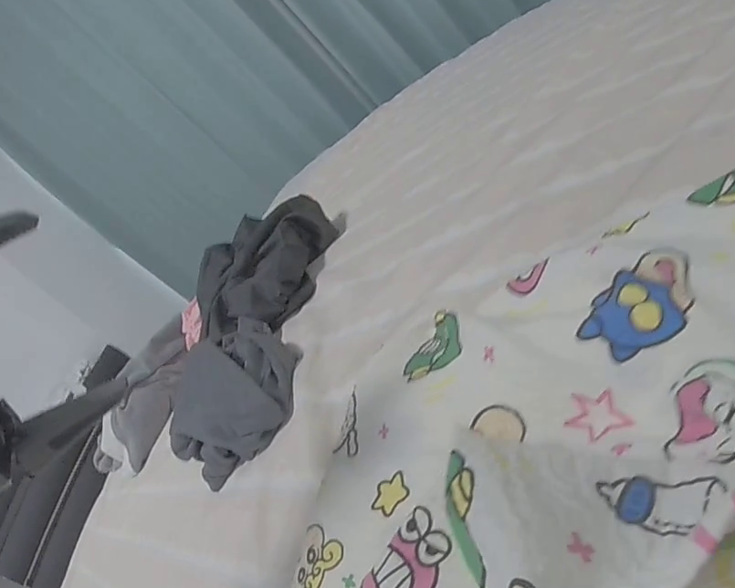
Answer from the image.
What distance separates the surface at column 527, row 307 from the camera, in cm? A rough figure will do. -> 22 centimeters
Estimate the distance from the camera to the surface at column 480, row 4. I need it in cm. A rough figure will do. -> 135 centimeters
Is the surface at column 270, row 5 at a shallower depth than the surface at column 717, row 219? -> no
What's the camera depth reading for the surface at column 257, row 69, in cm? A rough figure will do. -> 169 centimeters
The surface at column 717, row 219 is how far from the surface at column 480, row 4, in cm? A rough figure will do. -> 149 centimeters
